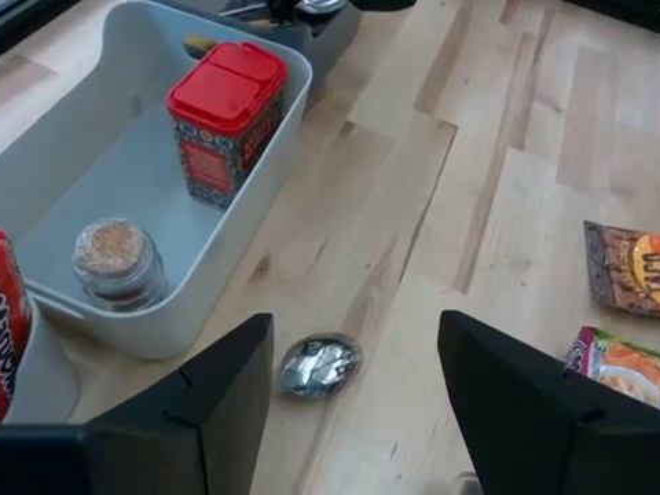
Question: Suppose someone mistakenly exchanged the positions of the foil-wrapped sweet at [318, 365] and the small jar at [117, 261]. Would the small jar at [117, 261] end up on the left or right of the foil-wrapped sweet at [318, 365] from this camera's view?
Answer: Right.

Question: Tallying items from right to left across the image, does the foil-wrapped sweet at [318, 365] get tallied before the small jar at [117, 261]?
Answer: Yes.

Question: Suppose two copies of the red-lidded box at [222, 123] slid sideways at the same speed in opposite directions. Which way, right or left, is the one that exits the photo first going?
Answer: Left.

